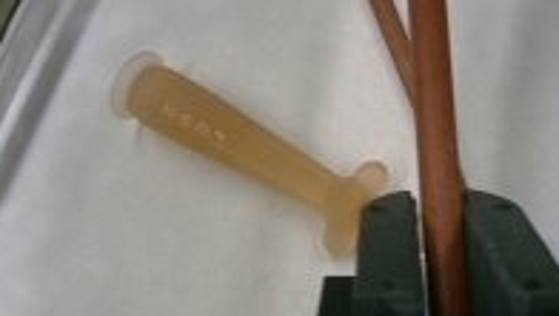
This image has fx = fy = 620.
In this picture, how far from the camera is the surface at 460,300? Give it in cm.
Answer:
8.7 centimetres
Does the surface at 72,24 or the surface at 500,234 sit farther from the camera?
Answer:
The surface at 72,24
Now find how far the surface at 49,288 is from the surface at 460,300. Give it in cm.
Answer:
12.9 centimetres
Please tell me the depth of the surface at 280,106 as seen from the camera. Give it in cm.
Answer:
19.0 centimetres
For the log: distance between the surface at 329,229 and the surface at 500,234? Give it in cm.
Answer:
8.8 centimetres
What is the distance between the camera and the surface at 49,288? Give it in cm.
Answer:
18.0 centimetres
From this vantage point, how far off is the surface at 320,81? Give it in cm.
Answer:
19.1 centimetres
